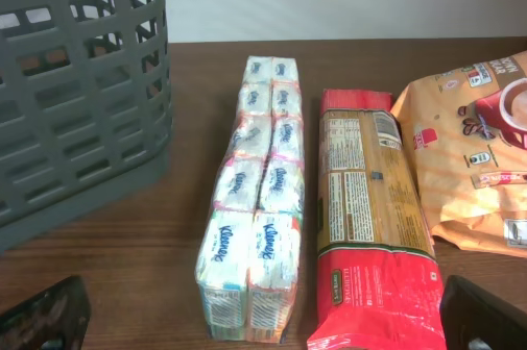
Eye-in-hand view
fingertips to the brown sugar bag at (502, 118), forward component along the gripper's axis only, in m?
Around 0.203 meters

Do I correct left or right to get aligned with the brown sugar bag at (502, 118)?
Right

